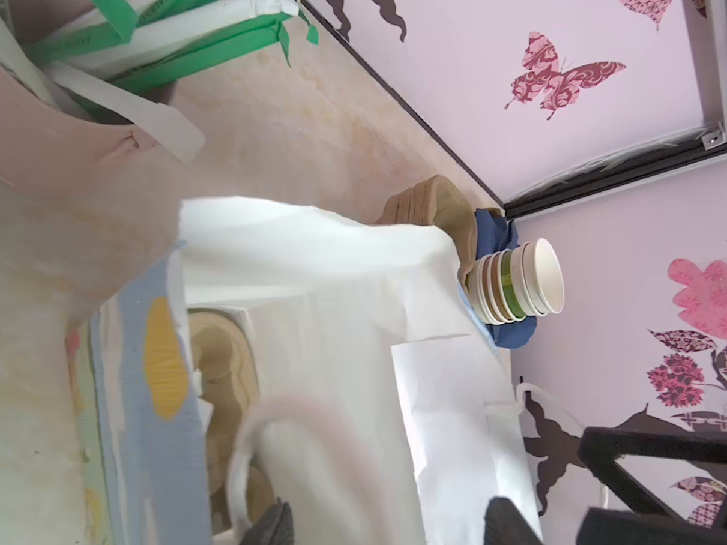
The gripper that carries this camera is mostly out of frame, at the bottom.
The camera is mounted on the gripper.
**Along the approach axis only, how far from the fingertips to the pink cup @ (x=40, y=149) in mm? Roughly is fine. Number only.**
186

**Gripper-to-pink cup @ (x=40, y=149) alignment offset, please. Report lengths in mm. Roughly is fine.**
left by 198, up by 54

